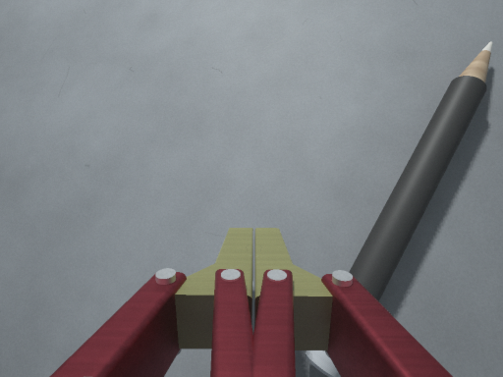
From the end effector's own viewpoint, up or down to point at the marker at (416, 187)?
Answer: up
Give the vertical distance between the gripper's pointing direction and the surface at (447, 144) in the hand-mounted camera view. Answer in m. Number only. Count down as positive.
Answer: -0.035
You're looking through the wrist camera. How would you move to aim straight at the surface at (239, 164) in m? Number only. Positive means right and down.
Answer: -0.006, -0.023
Compute the lateral displacement of the marker at (416, 187) from the center of the fingertips. Answer in m. Number only. Use signs: + is right.
Answer: 0.053
Along the tool's pointing axis, how far past the tip is the surface at (239, 164) in m? Number only.
Answer: 0.030
How far is the surface at (122, 154) from my fingertips in m? Number only.
Answer: 0.080
